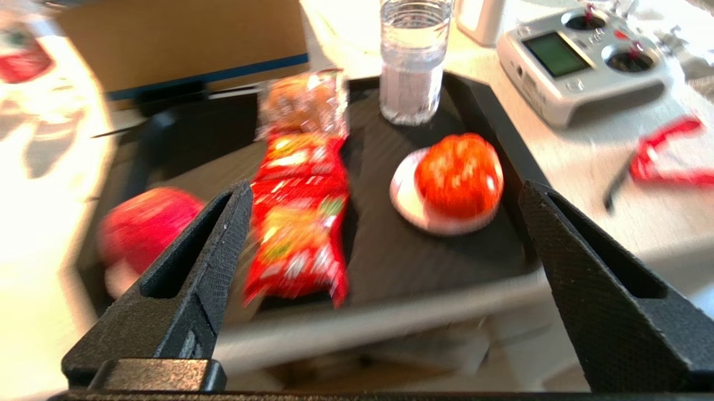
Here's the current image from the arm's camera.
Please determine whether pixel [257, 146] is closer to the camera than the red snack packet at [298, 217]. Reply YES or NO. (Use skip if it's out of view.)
NO
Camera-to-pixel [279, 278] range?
It's about 28.9 centimeters away.
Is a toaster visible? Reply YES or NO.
NO
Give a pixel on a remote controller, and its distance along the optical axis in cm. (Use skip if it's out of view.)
[580, 62], 40.8 centimeters
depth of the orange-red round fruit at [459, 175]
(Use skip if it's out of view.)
30.9 centimeters.
